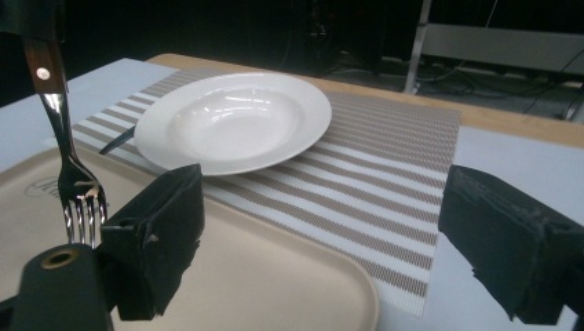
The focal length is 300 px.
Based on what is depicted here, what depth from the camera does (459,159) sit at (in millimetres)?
306

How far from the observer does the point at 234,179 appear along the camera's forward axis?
29.8 cm

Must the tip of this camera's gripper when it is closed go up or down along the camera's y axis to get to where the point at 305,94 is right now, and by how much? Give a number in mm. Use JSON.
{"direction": "up", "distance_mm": 93}

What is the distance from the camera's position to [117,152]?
0.346 m

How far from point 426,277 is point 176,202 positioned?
0.645ft

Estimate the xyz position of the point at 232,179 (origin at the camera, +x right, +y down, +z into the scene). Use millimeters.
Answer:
(-59, 15, 298)

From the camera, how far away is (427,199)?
0.873 ft

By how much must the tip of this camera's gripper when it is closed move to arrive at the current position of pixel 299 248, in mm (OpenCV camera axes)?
(-3, 56, 113)

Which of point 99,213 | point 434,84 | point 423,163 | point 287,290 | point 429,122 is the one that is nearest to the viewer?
point 99,213

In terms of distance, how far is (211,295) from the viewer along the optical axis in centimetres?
20.5

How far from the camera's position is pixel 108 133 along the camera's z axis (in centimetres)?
37.8

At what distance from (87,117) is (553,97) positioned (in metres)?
2.102

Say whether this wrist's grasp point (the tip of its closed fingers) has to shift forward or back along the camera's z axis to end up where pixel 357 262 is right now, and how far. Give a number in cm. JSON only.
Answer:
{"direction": "forward", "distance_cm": 9.4}

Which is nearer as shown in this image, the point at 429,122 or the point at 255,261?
the point at 255,261

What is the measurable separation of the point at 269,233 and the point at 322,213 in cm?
5.3

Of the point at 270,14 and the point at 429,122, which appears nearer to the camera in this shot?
the point at 429,122

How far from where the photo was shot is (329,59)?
6.600ft

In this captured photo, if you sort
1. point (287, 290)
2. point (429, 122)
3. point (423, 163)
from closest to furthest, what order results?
point (287, 290)
point (423, 163)
point (429, 122)

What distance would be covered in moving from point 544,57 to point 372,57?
76.4 centimetres

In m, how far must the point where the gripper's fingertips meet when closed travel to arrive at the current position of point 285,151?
0.170

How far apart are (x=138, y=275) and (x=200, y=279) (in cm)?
16.7

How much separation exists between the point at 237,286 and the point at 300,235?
0.063 metres

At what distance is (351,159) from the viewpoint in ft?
1.032

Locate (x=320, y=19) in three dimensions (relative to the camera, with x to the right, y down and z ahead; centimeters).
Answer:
(17.7, -89.7, 184.5)

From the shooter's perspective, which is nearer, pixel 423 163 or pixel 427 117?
pixel 423 163

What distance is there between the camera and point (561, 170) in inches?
11.29

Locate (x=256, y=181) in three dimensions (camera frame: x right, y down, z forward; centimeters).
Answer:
(-3.4, 1.6, 29.5)
